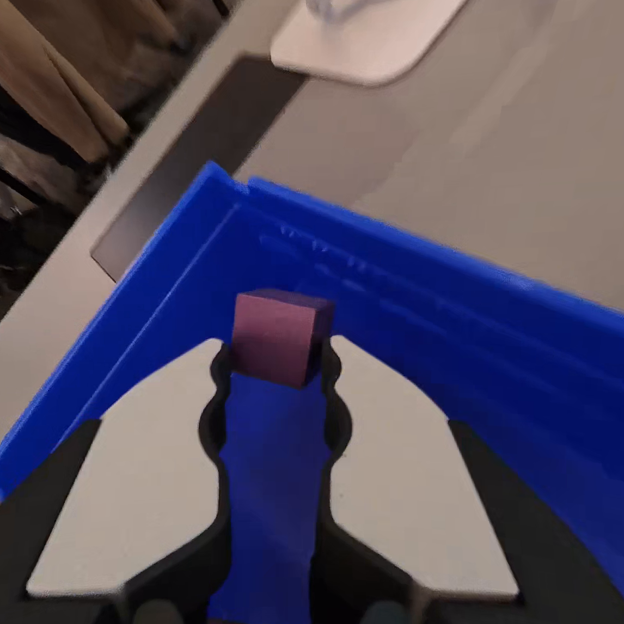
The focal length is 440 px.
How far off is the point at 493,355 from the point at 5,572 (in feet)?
0.562

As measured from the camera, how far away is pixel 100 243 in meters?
0.454

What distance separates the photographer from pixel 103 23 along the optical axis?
1462 millimetres

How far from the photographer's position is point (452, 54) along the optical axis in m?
0.344

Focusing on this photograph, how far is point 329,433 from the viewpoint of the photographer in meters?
0.103

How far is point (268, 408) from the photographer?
27.2 centimetres

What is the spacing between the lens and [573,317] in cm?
12.8

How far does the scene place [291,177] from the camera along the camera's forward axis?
36.5 centimetres

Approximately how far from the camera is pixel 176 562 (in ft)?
0.195

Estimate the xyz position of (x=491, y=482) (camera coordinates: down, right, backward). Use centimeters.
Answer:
(3.1, 3.2, -7.8)

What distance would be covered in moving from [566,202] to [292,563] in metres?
0.241

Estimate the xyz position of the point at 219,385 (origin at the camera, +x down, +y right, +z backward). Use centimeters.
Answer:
(2.0, -2.4, -10.9)

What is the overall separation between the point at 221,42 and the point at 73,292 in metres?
0.310

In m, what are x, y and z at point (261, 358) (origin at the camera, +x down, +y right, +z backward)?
(0.016, -0.017, -0.134)

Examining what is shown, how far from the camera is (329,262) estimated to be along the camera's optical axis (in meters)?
0.218

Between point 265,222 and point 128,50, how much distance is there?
5.375 ft
